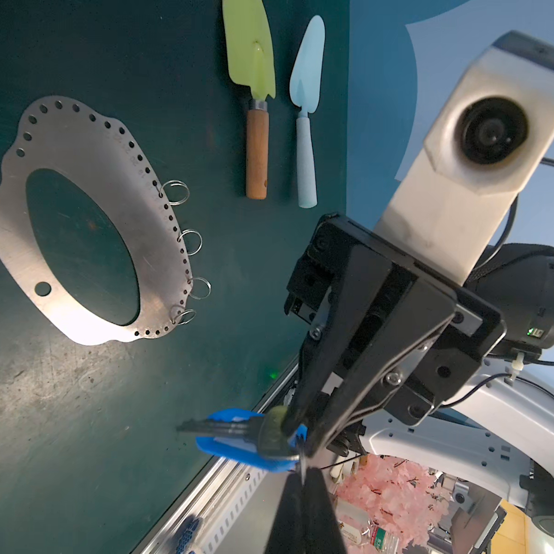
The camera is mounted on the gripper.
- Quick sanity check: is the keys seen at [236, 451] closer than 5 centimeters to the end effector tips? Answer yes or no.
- no
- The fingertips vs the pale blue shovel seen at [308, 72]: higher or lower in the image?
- lower
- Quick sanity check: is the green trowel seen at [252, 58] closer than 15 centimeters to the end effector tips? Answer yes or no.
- no
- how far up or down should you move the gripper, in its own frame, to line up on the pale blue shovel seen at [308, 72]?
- 15.6 centimeters up
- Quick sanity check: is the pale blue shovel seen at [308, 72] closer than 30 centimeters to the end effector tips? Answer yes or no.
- no
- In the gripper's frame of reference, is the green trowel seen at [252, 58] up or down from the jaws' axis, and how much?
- 15.3 centimeters up
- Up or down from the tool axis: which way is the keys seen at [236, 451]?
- down
